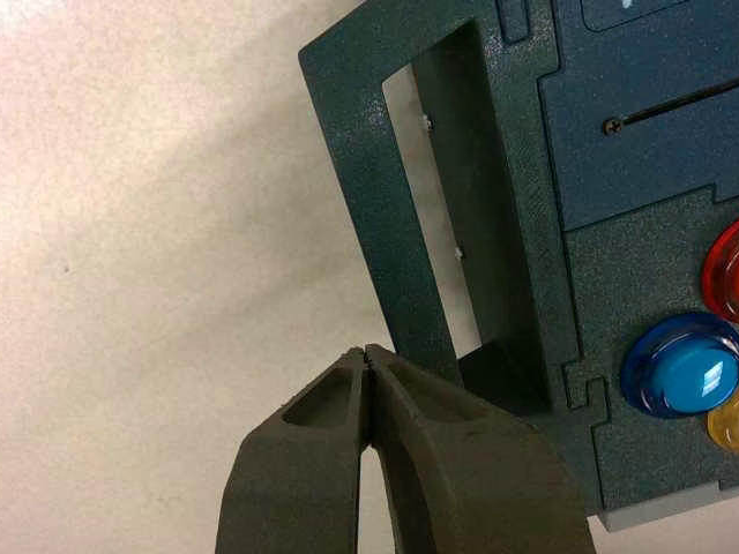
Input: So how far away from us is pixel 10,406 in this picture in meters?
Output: 0.206
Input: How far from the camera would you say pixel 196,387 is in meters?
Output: 0.216
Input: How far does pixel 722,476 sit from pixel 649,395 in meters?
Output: 0.048
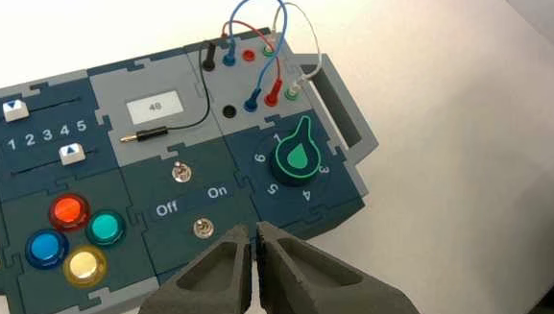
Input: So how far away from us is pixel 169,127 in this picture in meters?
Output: 0.374
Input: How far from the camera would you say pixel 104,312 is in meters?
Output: 0.312
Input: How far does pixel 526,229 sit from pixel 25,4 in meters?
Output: 0.671
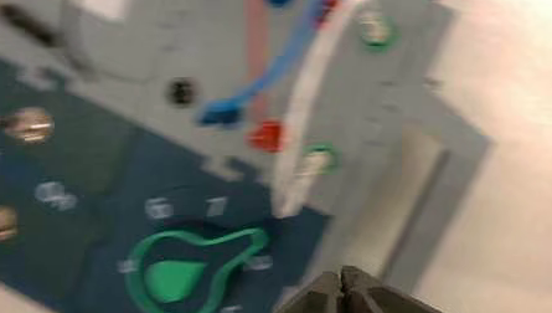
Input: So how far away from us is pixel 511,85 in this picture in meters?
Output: 0.286
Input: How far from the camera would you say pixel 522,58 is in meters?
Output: 0.284
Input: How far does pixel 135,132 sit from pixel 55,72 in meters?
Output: 0.047
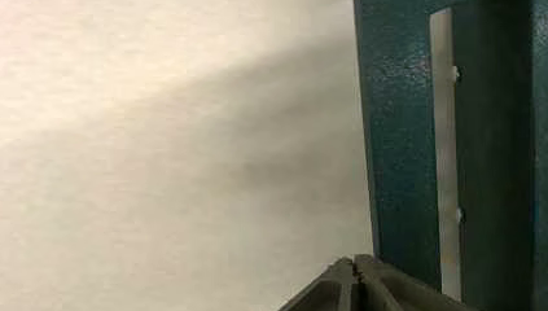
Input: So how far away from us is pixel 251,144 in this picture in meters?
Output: 0.208
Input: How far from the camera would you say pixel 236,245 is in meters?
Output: 0.219
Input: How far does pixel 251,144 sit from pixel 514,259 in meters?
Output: 0.106
